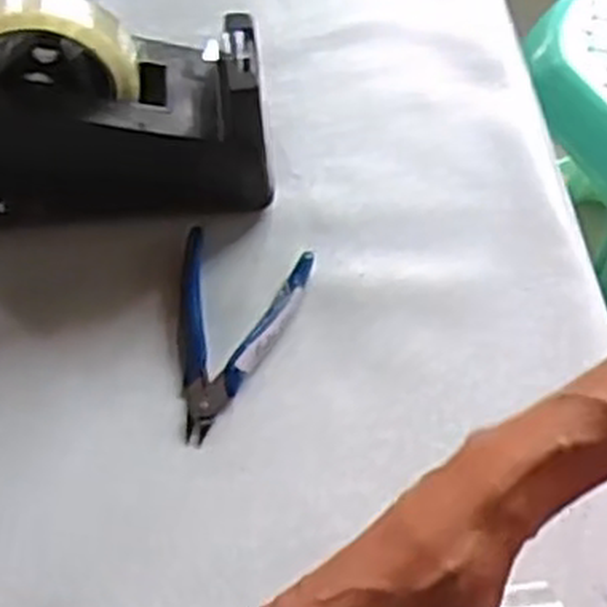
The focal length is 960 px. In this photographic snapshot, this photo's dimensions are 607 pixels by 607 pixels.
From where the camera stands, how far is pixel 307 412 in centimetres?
48.9

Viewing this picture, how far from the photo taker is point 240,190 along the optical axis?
0.535 meters

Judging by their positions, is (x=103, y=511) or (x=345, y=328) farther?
(x=345, y=328)

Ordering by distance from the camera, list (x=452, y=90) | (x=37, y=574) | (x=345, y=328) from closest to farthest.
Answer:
1. (x=37, y=574)
2. (x=345, y=328)
3. (x=452, y=90)

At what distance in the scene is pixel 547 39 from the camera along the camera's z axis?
100.3 centimetres

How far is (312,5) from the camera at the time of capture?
2.102 feet

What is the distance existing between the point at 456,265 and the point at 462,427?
9.7 cm

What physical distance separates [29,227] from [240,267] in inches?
4.79

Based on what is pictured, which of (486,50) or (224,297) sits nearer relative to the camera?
(224,297)

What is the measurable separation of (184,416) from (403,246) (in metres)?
0.159

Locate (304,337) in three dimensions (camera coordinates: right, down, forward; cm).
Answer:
(0.0, 1.8, 50.5)

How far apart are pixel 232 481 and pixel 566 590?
16.2 cm

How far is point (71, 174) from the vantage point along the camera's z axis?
0.504 meters

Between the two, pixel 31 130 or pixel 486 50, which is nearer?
pixel 31 130

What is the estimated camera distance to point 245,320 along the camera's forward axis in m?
0.511

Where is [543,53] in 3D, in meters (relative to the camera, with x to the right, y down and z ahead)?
(0.244, -0.255, 0.996)

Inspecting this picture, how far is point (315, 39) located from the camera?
624 millimetres

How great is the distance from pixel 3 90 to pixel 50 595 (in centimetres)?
24.5

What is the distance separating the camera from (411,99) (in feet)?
1.962

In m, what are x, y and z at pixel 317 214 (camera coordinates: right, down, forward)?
(0.007, -0.050, 0.549)

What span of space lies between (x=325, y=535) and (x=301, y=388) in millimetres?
75

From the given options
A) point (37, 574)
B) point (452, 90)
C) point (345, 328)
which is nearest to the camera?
point (37, 574)

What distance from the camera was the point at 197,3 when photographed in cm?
63.2
